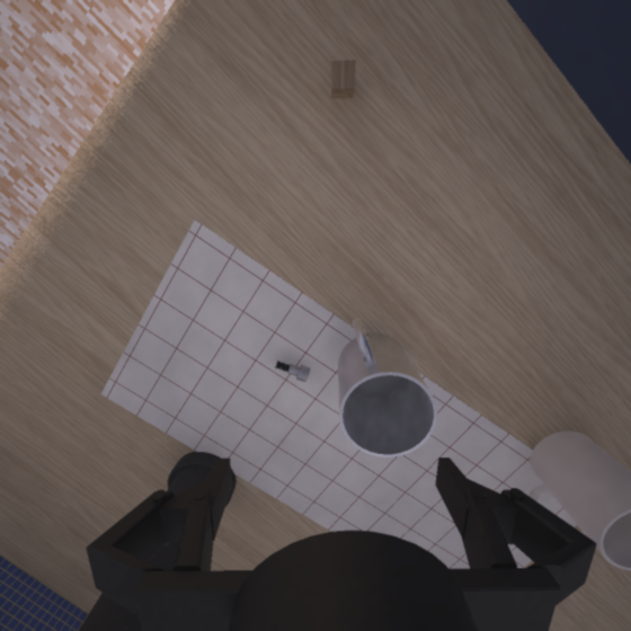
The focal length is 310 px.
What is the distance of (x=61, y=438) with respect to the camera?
433mm

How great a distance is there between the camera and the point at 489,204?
320 mm

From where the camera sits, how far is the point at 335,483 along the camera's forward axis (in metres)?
0.422

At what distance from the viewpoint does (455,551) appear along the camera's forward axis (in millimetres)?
440

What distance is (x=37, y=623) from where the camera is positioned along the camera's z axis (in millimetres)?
478

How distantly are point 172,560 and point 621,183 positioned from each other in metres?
0.579

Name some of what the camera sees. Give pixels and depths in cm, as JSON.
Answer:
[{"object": "block", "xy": [343, 79], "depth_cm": 28.0}, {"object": "bolt", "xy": [294, 370], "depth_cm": 36.6}, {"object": "mug", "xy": [384, 400], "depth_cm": 36.8}]

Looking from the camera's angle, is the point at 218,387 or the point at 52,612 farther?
the point at 52,612

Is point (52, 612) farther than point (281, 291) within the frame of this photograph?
Yes

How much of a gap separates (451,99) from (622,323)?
0.310 metres

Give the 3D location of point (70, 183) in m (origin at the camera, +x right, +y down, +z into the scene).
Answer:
(-0.273, -0.147, 0.340)

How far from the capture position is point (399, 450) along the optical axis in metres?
0.284

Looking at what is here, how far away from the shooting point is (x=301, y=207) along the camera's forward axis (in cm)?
33.3

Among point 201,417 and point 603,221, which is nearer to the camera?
point 603,221

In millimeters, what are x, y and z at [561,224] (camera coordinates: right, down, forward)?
(259, -95, 321)

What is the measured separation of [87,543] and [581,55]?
106.8 centimetres

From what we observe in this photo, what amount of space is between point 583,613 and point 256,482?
530 millimetres

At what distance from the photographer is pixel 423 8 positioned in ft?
0.922
